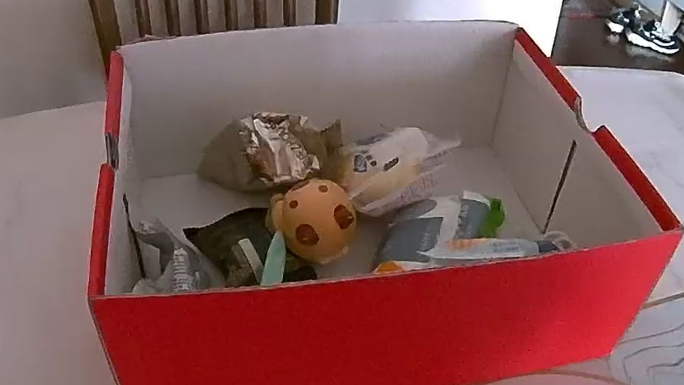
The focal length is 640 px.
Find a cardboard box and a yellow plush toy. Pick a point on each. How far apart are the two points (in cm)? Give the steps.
Cardboard box: at (343, 337), depth ≈ 27.3 cm
Yellow plush toy: at (314, 218), depth ≈ 33.4 cm
Difference in the image plane ≈ 5.5 cm
Depth difference = 33.4 - 27.3 = 6.1 cm
Distance = √(difference in the image plane² + depth difference²) = √(5.5² + 6.1²) = 8.2 cm
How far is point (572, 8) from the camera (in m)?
2.397
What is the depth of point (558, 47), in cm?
217.7
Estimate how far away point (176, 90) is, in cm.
40.5
